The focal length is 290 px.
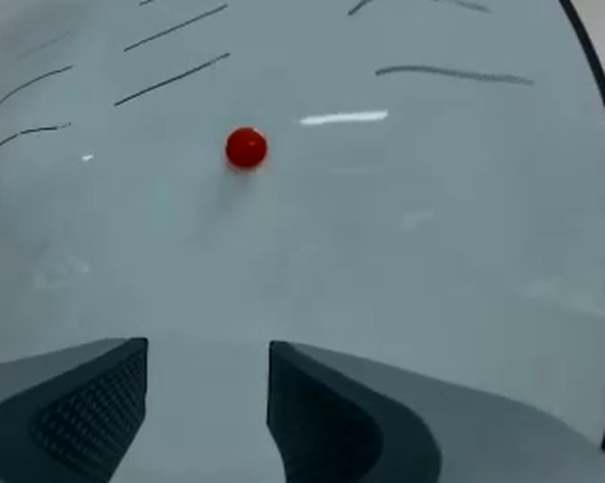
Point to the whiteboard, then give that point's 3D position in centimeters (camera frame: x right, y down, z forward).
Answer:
(449, 272), at (12.0, 2.6, 24.2)

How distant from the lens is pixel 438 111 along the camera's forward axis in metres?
0.242

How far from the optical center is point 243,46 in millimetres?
232

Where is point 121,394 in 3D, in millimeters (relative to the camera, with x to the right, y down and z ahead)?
(-50, 48, 71)

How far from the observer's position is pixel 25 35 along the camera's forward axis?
0.686ft

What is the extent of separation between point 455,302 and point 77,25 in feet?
1.632

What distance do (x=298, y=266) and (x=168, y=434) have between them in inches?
7.79

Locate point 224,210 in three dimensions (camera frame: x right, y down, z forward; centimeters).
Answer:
(-6.3, -2.5, 23.1)

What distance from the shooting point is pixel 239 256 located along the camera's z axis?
23.3 cm

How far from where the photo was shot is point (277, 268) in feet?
0.768

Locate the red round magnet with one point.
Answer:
(247,149)

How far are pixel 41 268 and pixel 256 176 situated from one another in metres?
0.248

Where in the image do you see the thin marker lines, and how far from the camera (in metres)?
(176, 27), 0.227 metres

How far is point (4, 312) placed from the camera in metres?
0.218

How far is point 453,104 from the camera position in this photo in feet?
0.799

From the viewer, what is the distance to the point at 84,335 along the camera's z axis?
0.736 feet

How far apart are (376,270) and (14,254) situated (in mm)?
373

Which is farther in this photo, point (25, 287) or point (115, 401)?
point (25, 287)

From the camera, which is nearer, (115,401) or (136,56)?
(115,401)
